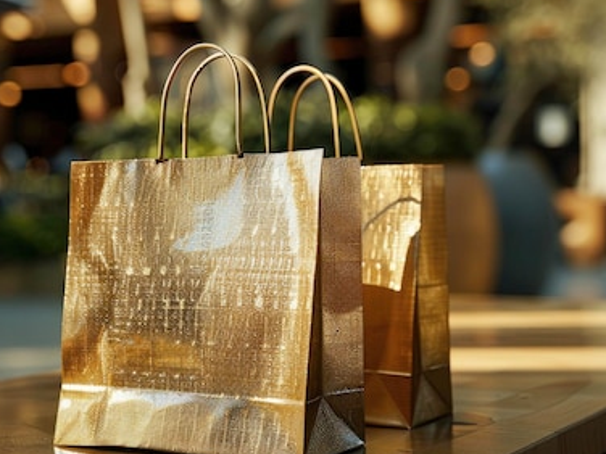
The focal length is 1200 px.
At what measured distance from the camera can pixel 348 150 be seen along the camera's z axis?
5366mm

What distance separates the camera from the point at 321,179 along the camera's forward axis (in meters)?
1.01

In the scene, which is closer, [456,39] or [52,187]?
[52,187]

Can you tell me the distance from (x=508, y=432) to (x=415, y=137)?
14.5 feet

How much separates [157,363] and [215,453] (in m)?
0.10

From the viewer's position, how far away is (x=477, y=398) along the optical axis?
4.48 feet

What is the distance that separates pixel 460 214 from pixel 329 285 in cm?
395

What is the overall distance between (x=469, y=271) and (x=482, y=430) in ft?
12.5

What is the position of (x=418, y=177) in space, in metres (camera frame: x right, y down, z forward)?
(0.12, -0.05, 1.20)

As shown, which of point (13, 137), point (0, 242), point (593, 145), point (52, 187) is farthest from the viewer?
point (13, 137)

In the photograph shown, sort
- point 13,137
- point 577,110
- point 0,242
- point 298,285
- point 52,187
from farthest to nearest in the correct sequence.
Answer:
1. point 13,137
2. point 577,110
3. point 52,187
4. point 0,242
5. point 298,285

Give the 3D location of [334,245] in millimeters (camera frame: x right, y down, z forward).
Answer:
(27, 16, 1026)

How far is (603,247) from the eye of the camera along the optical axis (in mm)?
10901

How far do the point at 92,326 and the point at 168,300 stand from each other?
0.09 metres

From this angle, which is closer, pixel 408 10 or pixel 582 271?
pixel 582 271

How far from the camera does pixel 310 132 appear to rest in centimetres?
562

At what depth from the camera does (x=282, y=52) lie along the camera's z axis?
1928cm

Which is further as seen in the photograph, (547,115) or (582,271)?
(547,115)

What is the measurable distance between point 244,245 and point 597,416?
0.40 m

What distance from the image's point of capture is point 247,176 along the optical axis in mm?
1048

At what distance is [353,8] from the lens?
18.4 metres

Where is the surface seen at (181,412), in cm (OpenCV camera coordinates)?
(-11, 16, 105)

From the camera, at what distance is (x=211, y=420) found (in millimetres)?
1035
